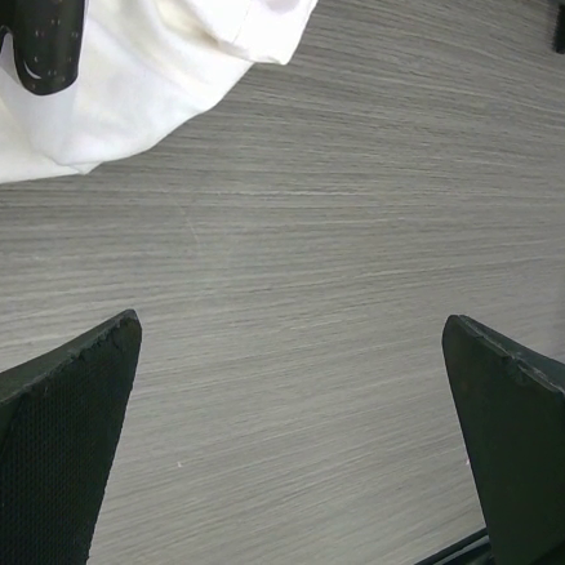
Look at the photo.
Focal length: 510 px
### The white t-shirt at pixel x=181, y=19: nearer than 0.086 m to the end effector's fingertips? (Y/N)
N

